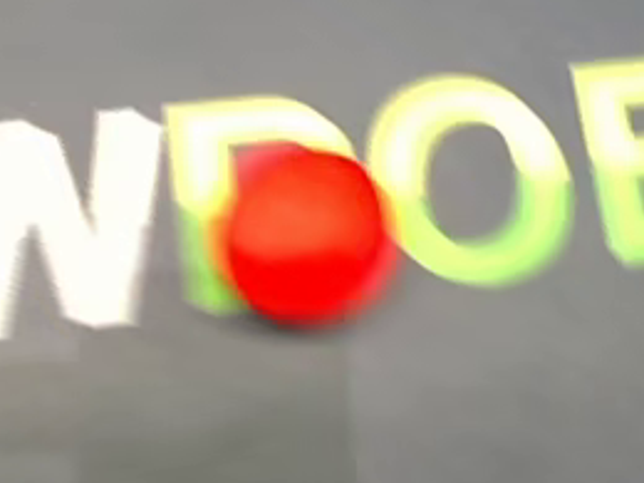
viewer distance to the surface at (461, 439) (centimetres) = 17.1
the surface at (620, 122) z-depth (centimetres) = 18.6
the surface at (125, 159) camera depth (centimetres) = 17.4
